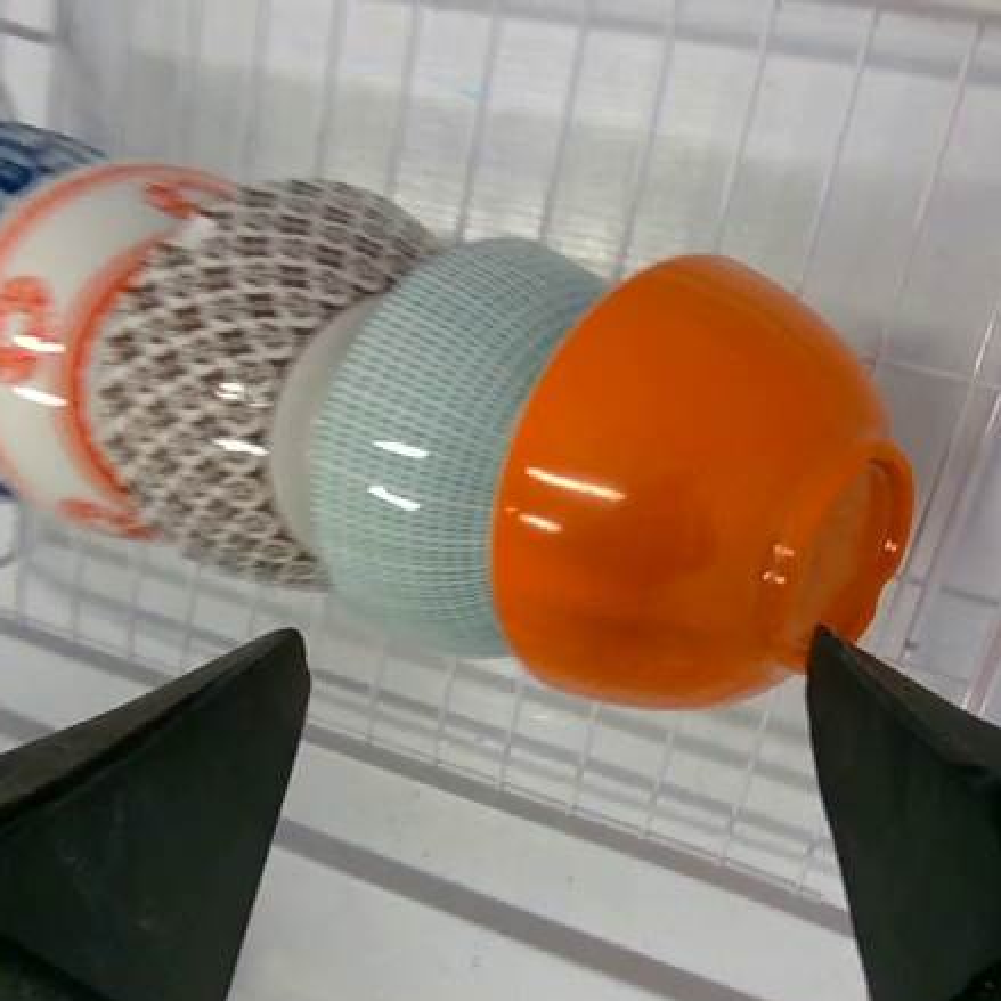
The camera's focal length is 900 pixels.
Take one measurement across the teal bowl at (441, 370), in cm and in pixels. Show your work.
True size: about 9.8 cm
Edge pixels: (385, 629), (490, 239)
Size in the image = sqrt((490 - 385)^2 + (629 - 239)^2) = 404 px
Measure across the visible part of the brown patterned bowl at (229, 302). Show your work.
True size: about 10.1 cm
Edge pixels: (184, 552), (305, 182)
Size in the image = sqrt((305 - 184)^2 + (552 - 182)^2) = 389 px
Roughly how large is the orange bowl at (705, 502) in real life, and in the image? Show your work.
True size: about 10.0 cm
Edge pixels: (605, 698), (802, 305)
Size in the image = sqrt((802 - 605)^2 + (698 - 305)^2) = 440 px
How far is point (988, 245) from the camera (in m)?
0.275
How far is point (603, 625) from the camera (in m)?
0.192
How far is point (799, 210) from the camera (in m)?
0.289
